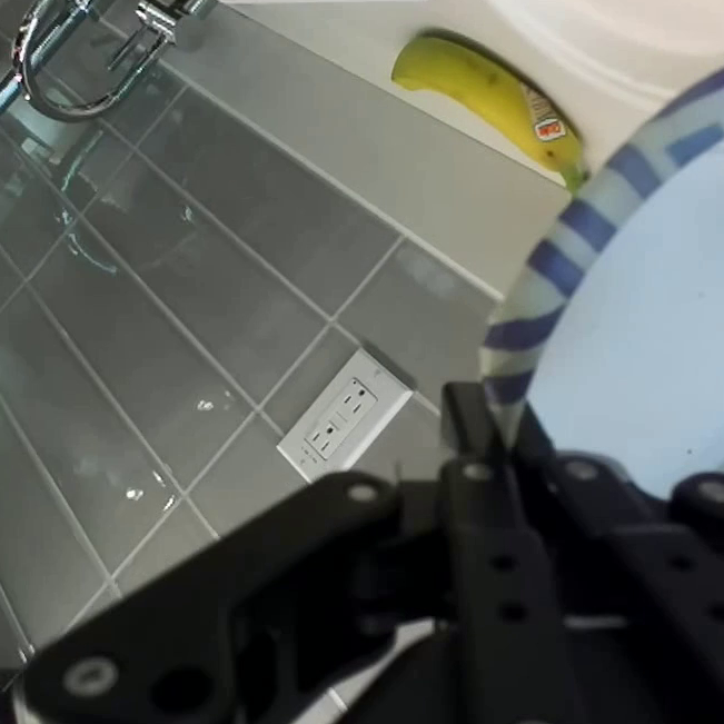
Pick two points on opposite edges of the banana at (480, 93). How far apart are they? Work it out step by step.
Real size: about 14.9 cm
Endpoints: (405, 47), (582, 156)
Size in the image = sqrt((582 - 405)^2 + (156 - 47)^2) = 208 px
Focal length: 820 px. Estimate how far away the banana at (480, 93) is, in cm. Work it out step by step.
Distance = focal length * real size / size in the image = 820 * 14.9 / 208 = 58.7 cm
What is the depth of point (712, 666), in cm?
7.7
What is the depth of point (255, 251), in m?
0.854
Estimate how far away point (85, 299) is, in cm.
98.2
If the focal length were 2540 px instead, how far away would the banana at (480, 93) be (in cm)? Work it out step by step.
Distance = focal length * real size / size in the image = 2540 * 14.9 / 208 = 182.0 cm
